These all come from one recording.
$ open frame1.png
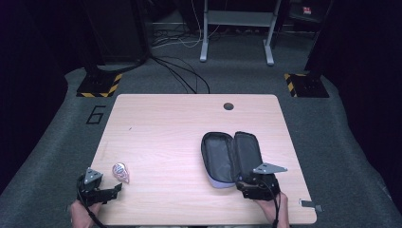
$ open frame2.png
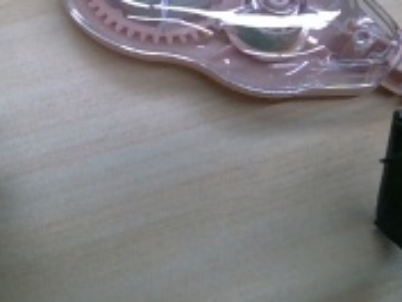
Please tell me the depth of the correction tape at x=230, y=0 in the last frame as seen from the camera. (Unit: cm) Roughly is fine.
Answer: About 11cm
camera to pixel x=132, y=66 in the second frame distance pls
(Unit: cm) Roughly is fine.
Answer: About 12cm
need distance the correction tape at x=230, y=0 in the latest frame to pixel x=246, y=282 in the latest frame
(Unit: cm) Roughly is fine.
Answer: About 6cm
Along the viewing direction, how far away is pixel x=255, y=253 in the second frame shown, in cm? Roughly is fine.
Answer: About 11cm
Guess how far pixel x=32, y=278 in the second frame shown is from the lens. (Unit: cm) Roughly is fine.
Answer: About 10cm
